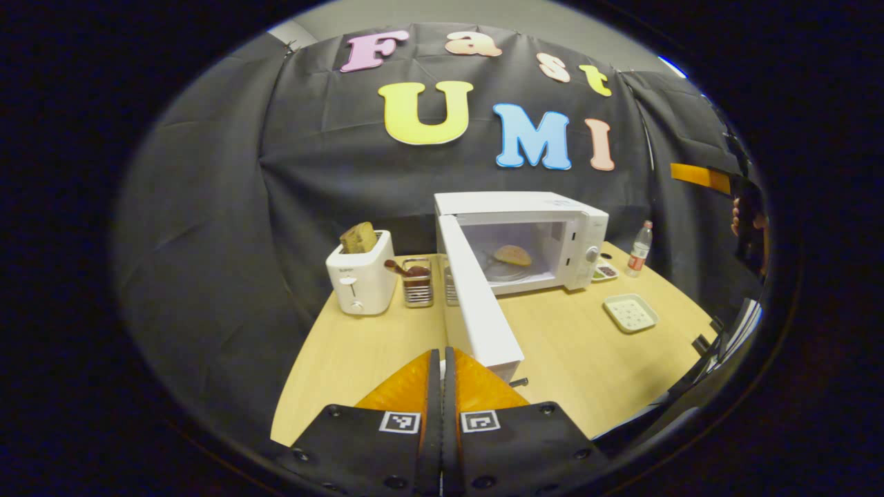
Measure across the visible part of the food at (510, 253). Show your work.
Real span ~ 11.2 cm
Opposite edges: (496, 251), (531, 258)
Span in pixels = sqrt((531 - 496)**2 + (258 - 251)**2) = 36 px
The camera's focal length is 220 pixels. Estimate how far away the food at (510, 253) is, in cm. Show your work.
Depth = focal length * real span / span in pixels = 220 * 11.2 / 36 = 68.4 cm
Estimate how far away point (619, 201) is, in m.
0.852
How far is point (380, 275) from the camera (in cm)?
49.4
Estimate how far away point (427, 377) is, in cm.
10.2
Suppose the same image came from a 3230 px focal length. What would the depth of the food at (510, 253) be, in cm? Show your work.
Depth = focal length * real span / span in pixels = 3230 * 11.2 / 36 = 1004.9 cm
